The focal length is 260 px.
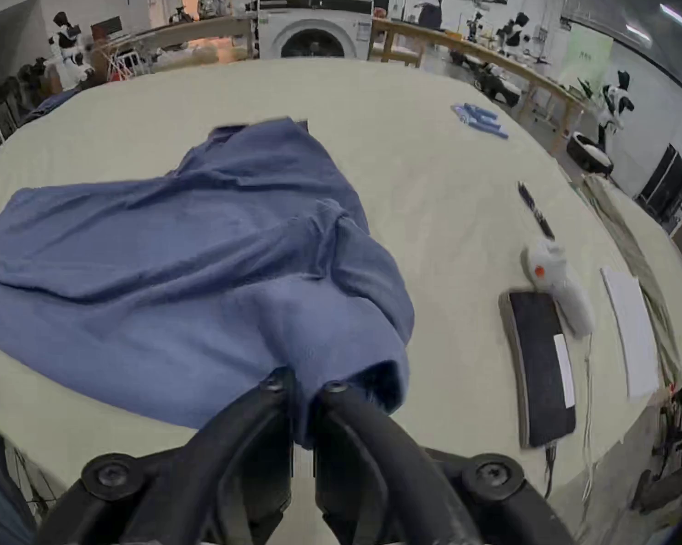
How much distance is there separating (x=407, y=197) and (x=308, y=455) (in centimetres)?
29.0

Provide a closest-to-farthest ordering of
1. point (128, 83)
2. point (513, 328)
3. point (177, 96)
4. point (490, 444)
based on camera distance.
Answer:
point (490, 444), point (513, 328), point (177, 96), point (128, 83)

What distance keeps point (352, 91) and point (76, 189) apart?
58.3 cm

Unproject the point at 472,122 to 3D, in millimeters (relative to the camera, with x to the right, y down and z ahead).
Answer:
(320, -338, 498)

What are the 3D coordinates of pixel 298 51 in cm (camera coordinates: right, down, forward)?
(-18.5, -119.8, 106.2)

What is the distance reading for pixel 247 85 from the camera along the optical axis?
1.626 feet

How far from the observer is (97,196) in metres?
0.22

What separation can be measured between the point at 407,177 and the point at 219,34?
1.60m

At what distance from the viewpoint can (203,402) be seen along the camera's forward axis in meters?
0.13

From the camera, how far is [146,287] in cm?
15.6

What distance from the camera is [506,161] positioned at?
42.8 centimetres

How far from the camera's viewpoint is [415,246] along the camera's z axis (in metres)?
0.27

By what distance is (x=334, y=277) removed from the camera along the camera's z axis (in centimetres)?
17.5

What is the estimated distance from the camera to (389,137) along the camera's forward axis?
392mm

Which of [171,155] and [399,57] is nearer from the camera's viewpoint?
[171,155]

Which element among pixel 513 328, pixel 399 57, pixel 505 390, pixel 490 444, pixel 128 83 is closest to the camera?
pixel 490 444

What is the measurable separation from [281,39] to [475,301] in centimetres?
150.5

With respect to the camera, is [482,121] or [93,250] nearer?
[93,250]

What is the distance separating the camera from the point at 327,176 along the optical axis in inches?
11.32

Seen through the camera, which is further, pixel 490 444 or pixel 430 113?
pixel 430 113

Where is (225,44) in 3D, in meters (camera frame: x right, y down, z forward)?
(-0.834, -1.794, 1.366)

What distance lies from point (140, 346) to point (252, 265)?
0.10 m

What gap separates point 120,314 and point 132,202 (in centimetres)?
14.7
